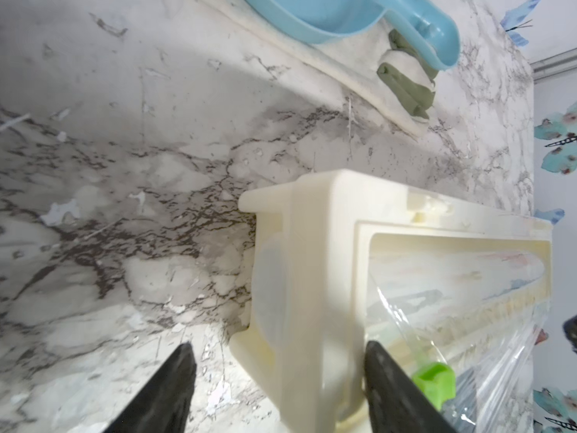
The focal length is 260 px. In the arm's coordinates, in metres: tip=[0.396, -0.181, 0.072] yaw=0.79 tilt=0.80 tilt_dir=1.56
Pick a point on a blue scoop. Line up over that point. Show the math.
Blue scoop: at (322, 5)
Going straight down, the gripper lands at: (273, 352)
Offset right in the image: about 0.069 m
Offset up in the image: about 0.182 m
Image right, in the arm's axes = (cos(yaw), sin(yaw)) = (cos(0.79), sin(0.79)) = (0.704, 0.710)
Image up, in the arm's axes = (-sin(yaw), cos(yaw)) = (-0.710, 0.704)
Move = offset right * image right + offset up * image up = 0.069 * (0.704, 0.710) + 0.182 * (-0.710, 0.704) = (-0.081, 0.177) m
New position = tip + move = (0.396, -0.181) + (-0.081, 0.177) = (0.315, -0.004) m
Length of the move = sqrt((-0.081)^2 + 0.177^2) = 0.195 m
Lined up before the move (within 0.02 m)? 0.195 >= 0.02, so no
